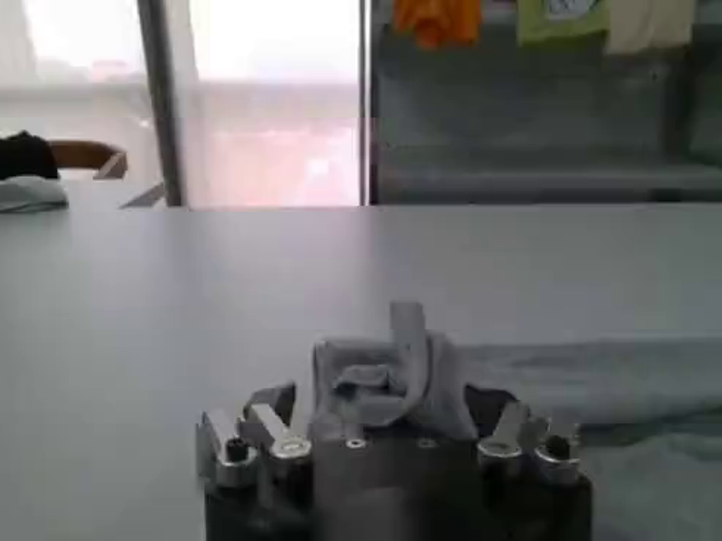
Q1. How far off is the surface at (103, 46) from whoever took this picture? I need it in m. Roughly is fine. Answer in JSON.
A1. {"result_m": 1.63}

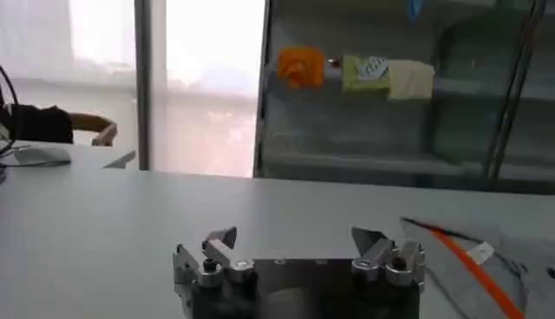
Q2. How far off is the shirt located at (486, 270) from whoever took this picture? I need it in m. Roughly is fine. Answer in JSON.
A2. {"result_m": 0.37}

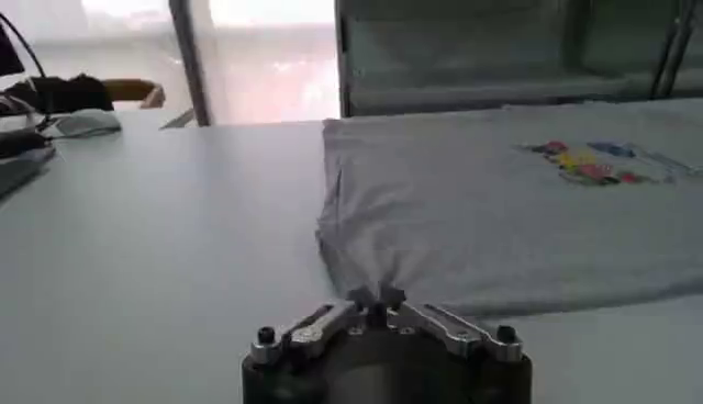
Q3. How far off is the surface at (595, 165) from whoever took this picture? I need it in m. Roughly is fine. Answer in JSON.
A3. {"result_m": 0.42}

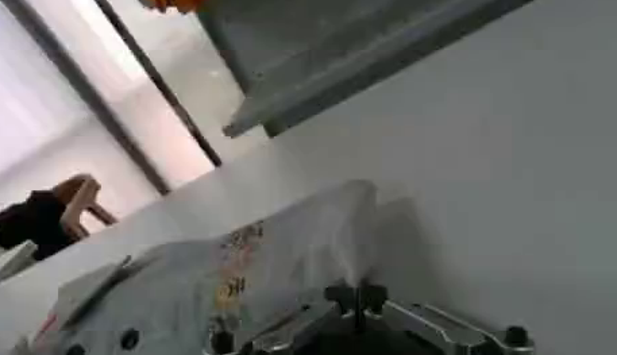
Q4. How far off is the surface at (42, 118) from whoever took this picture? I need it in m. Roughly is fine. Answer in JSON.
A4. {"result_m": 2.02}

